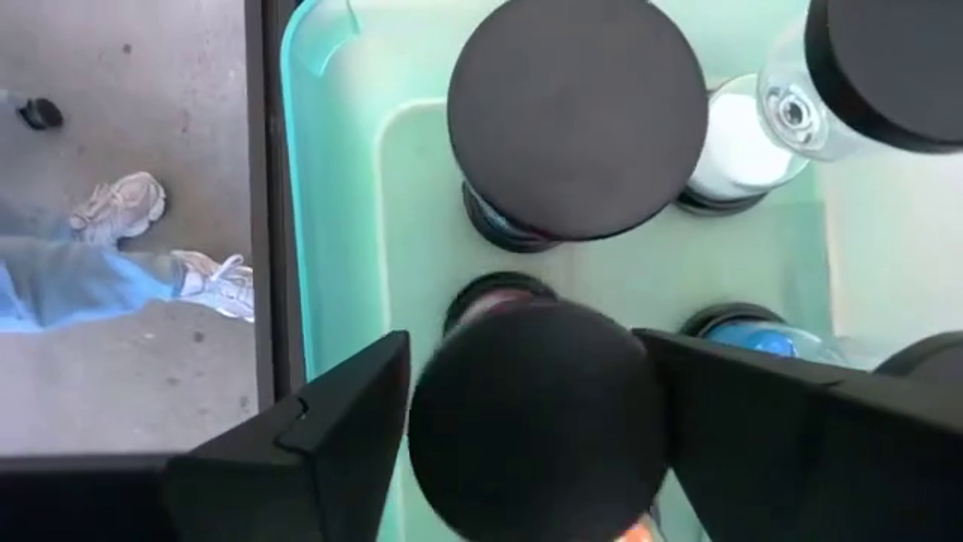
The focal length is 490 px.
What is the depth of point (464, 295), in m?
0.182
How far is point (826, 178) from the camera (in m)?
0.185
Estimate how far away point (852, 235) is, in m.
0.184
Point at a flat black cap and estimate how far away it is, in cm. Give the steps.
Pixel: (537, 438)
Edge pixels: (411, 406), (662, 406)
Size in the image = 662 − 411 = 251 px
Real size ≈ 4.3 cm
Depth = focal length × real size / size in the image = 490 × 4.3 / 251 = 8.4 cm
